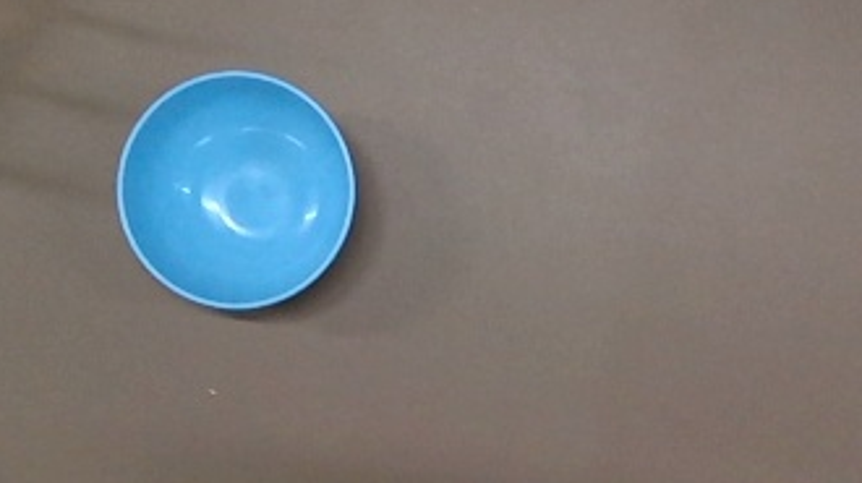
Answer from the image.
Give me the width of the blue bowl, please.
Approx. 13.3 cm
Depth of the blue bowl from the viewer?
Approx. 60.8 cm
